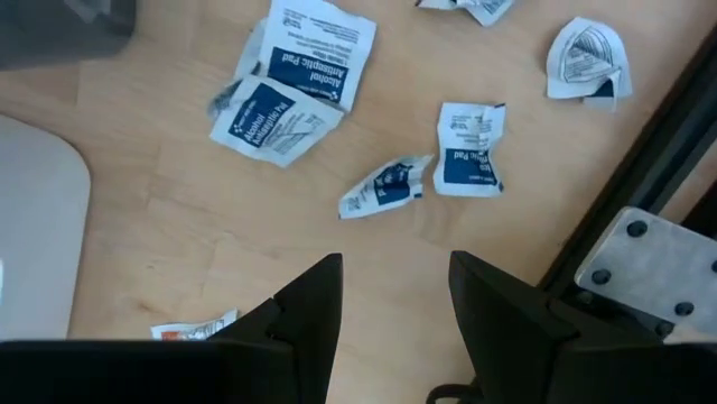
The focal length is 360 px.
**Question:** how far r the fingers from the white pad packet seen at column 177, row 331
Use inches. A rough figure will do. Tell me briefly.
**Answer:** It measures 8 inches.

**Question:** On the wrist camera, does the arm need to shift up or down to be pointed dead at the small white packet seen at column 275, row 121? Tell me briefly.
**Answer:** Up, in the camera frame.

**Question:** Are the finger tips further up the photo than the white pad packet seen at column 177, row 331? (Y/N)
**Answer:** Y.

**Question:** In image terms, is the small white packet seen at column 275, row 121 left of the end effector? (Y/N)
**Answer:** Y.

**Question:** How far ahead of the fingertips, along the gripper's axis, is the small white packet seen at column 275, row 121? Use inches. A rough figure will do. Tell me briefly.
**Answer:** That'd be 4 inches.

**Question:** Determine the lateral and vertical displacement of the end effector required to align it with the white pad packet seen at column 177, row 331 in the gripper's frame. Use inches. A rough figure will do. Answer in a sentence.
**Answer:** The gripper should go 5 inches to the left and 4 inches down.

